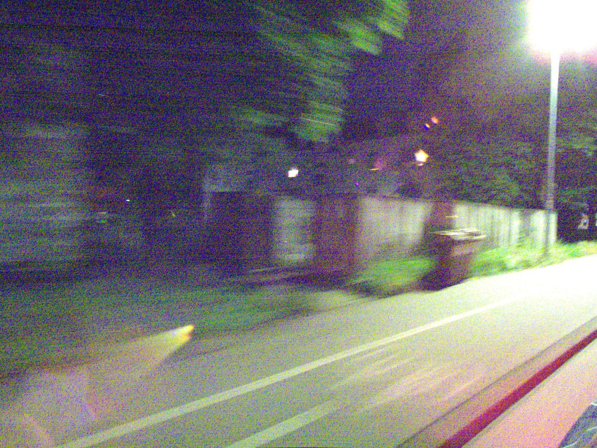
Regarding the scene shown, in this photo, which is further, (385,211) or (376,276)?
(385,211)

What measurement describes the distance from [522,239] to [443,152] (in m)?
8.50

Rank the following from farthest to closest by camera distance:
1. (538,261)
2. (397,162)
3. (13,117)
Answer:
1. (397,162)
2. (538,261)
3. (13,117)

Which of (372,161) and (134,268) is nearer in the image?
(134,268)

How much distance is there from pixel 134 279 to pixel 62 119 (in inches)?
150

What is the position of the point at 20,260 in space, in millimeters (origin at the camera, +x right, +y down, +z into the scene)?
(-6344, 791, 8610)

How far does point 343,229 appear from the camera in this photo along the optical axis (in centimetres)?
806

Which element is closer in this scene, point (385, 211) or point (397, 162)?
point (385, 211)

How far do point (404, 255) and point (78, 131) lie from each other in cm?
859

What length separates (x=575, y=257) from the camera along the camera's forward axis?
13133 mm

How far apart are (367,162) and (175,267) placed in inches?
843

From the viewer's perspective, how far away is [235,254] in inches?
375

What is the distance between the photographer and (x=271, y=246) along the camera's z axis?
9.44 m

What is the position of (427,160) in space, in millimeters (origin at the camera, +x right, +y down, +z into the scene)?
(8543, -4032, 24239)

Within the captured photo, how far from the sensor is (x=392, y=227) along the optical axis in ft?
28.7

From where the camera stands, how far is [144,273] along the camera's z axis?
796 centimetres

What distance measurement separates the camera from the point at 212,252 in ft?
34.4

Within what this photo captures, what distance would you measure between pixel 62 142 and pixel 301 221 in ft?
20.0

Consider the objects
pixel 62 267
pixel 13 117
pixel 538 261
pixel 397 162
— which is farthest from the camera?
pixel 397 162

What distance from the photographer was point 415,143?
2484 centimetres

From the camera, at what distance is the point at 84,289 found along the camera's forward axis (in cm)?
668

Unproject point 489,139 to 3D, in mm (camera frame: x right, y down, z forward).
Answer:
(10746, -4546, 20567)

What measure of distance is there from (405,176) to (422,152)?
75.2 inches
